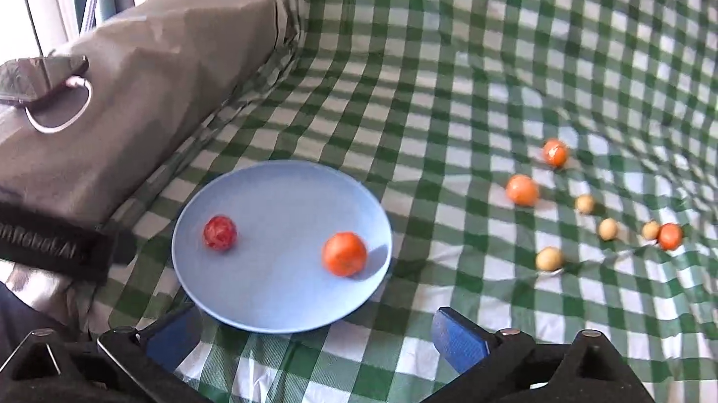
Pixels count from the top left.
To slide the orange fruit near (344, 255) until it touches the small tan round fruit near (551, 257), which way, left or right, must the orange fruit near (344, 255) be pushed as seen in the image? Answer in JSON.
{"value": "right"}

If the camera were centred on the orange fruit near (344, 255) and should pan to centre the small tan round fruit near (551, 257), which pan direction would be an error, left or right? Answer in JSON.
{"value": "left"}

Which would need a bigger patch of clear table to be put down, the blue plate near (272, 283) or the orange fruit near (344, 255)? Answer in JSON.
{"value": "the blue plate"}

Suppose a life-size photo of the orange fruit near (344, 255) is scaled to the real-world size of the blue plate near (272, 283). Does it get reduced? Answer in JSON.
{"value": "no"}

If the photo were flipped horizontally, which side would the phone near (19, 82) be on, right or left? Answer in JSON.
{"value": "right"}

